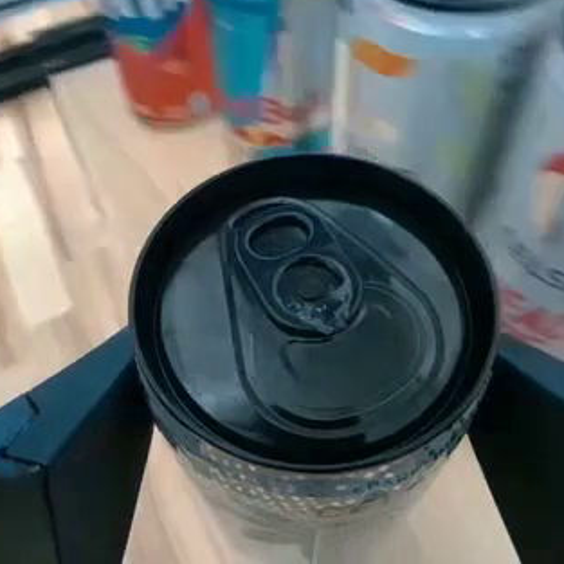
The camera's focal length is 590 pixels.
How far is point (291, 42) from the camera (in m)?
0.217
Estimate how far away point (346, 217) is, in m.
0.098
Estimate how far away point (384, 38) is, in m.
0.155
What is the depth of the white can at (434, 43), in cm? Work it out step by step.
Physical size ≈ 4.9 cm
Endpoints: (354, 9), (521, 81)
Size in the image = sqrt((521 - 354)^2 + (81 - 9)^2) = 182 px
Depth = focal length * physical size / size in the image = 590 * 4.9 / 182 = 15.9 cm
